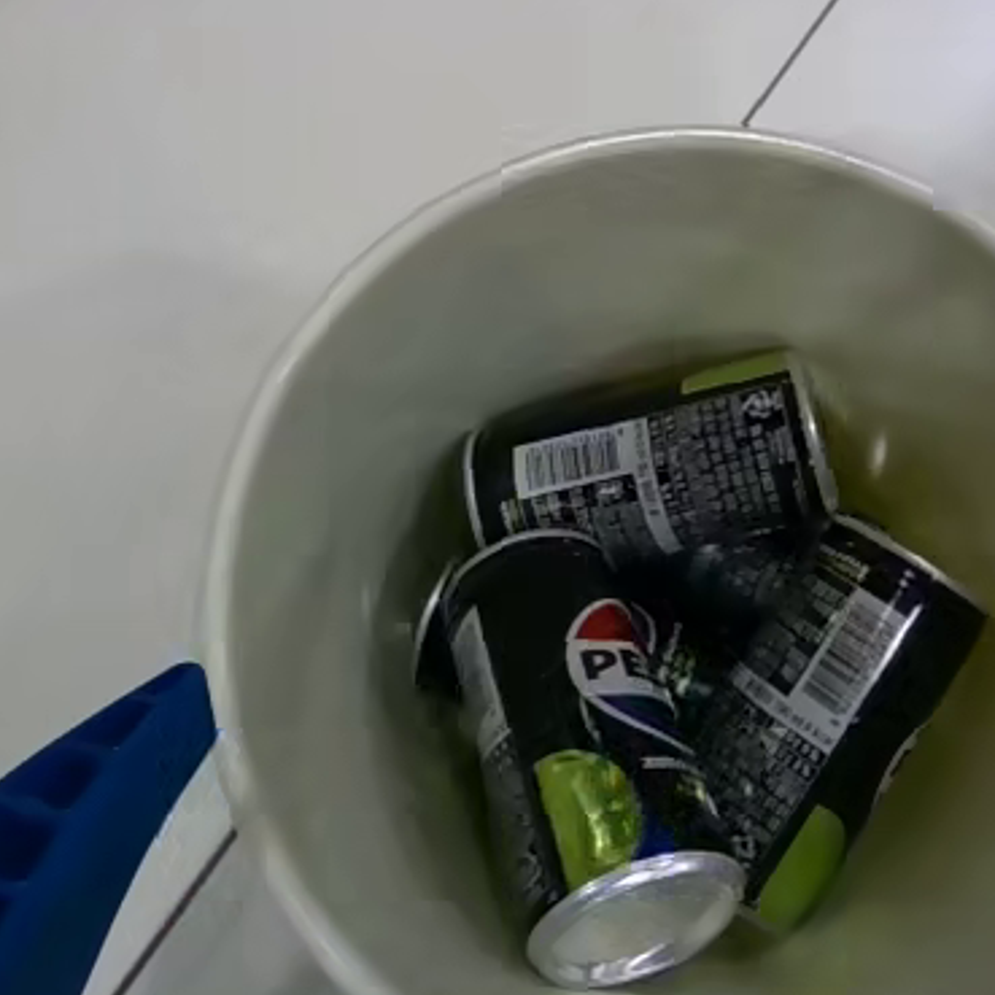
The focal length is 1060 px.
**What gripper opening do I need for the can? I need it in cm.**
4.8 cm

**what length is the can
I need it in cm.**
11.1 cm

